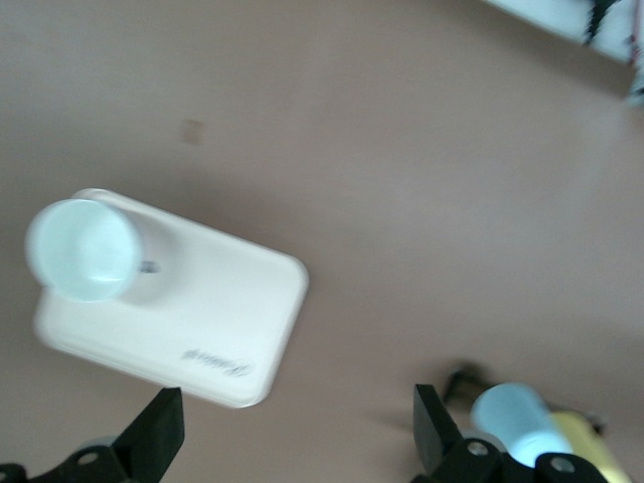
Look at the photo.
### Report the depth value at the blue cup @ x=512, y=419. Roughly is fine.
426 millimeters

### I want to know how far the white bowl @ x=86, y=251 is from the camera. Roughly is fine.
480 millimeters

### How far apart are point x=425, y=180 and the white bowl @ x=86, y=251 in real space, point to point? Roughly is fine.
434 millimeters

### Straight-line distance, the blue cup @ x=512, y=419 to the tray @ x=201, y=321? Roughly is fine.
392 millimeters

